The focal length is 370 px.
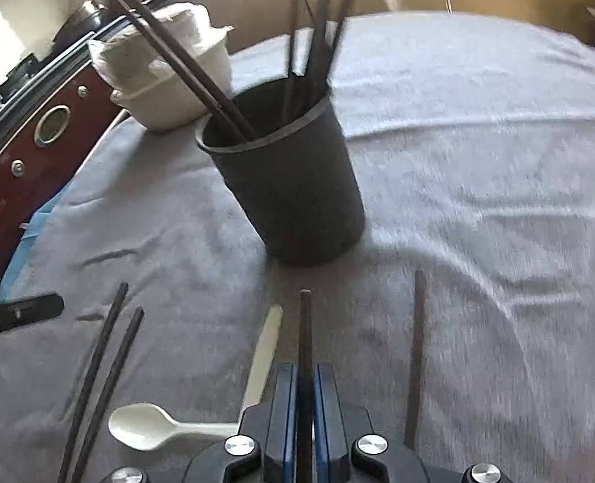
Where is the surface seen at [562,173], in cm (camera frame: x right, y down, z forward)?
(20.0, -5.7, 22.2)

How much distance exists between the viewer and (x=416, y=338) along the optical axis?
0.188 m

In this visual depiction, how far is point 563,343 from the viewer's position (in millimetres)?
153

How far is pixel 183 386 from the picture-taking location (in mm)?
216

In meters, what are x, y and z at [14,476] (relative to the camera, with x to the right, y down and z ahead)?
(-0.261, 0.204, 0.204)

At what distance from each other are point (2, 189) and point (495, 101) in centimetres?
67.9

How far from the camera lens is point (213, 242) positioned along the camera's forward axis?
0.961 ft

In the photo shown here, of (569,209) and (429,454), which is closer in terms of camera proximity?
(429,454)

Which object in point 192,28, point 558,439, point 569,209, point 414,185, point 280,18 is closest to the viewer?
point 558,439

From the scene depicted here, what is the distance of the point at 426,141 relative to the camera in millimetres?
289

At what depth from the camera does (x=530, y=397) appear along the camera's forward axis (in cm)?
14.4

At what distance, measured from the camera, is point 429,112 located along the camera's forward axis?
31.3 centimetres

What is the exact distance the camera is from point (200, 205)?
1.087 feet

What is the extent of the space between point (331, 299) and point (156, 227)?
20.2cm

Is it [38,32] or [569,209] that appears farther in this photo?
[38,32]

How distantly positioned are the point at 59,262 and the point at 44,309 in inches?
8.07

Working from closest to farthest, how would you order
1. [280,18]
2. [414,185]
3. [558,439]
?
[558,439], [414,185], [280,18]

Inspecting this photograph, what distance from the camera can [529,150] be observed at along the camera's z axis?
9.67 inches

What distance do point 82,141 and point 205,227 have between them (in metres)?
0.516

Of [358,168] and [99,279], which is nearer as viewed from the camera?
[358,168]

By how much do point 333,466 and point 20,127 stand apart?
2.273 ft

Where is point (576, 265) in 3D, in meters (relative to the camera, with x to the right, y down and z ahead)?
(0.170, 0.010, 0.176)

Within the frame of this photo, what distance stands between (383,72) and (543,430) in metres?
0.387
